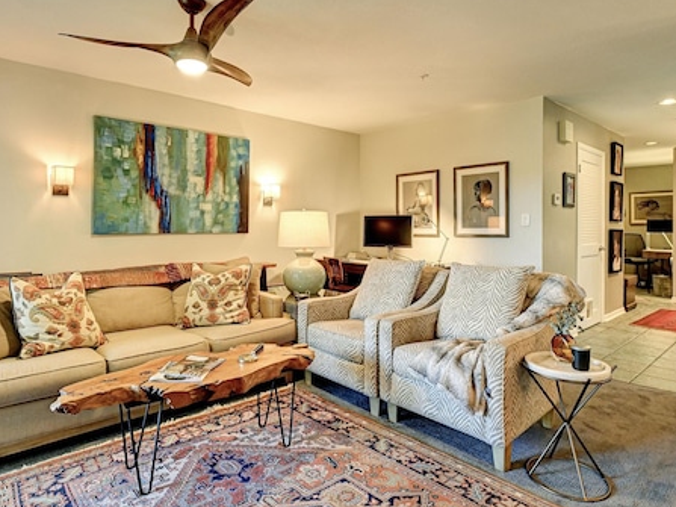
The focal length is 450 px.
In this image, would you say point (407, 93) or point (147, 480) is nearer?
point (147, 480)

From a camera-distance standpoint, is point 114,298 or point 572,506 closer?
point 572,506

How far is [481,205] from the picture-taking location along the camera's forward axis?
4.67 metres

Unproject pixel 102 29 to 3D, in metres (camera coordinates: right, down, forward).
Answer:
(-1.49, -1.42, 2.85)

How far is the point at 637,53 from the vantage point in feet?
10.4

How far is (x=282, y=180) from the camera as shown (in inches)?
200

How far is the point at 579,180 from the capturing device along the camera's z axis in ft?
16.2

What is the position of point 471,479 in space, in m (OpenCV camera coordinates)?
(0.63, 1.06, 2.13)

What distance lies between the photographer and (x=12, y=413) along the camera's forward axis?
233 cm

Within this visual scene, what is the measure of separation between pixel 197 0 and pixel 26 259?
8.01 ft

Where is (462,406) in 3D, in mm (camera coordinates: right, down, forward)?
(653, 800, 2359)

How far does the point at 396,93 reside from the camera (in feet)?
13.5

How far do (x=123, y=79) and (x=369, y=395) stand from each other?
3.26m

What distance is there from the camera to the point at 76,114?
3695 mm

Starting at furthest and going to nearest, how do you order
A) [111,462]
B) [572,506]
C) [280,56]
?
[280,56] → [111,462] → [572,506]

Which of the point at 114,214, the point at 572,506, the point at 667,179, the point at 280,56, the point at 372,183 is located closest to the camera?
the point at 572,506

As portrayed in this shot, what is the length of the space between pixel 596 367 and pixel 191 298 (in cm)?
269

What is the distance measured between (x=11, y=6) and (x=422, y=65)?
2.66 m

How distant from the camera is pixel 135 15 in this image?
2.66 meters

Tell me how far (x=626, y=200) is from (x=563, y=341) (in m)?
9.22

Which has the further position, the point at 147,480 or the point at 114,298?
the point at 114,298

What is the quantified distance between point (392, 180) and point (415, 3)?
314 cm

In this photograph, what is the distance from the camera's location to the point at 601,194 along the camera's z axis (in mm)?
5450
